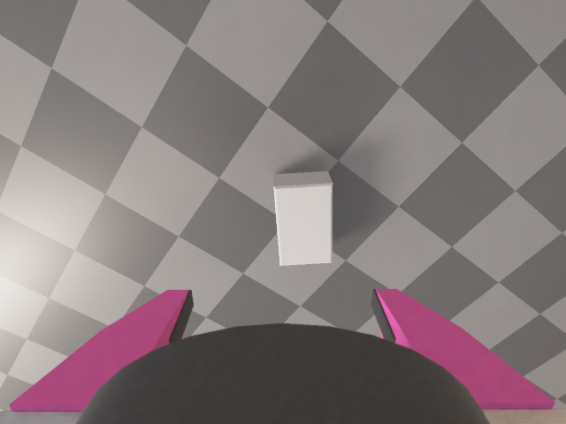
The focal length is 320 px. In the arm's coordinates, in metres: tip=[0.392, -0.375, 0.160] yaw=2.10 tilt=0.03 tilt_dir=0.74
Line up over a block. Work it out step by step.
Block: pixel (304, 217)
Spot straight below the gripper: (281, 215)
Error right in the picture ≈ 0.012 m
Error up in the picture ≈ -0.001 m
Picture right, in the arm's axes = (cos(yaw), sin(yaw)) = (cos(2.10), sin(2.10)) = (-0.505, 0.863)
Picture up, in the arm's axes = (-sin(yaw), cos(yaw)) = (-0.863, -0.505)
Move = error right × picture right + error up × picture up = 0.012 × (-0.505, 0.863) + (-0.001) × (-0.863, -0.505) = (-0.005, 0.011) m
New position = tip + move = (0.392, -0.375) + (-0.005, 0.011) = (0.387, -0.364) m
Length of the move = √((-0.005)² + 0.011²) = 0.012 m
Lined up before moving (within 0.02 m)? 0.012 < 0.02, so yes
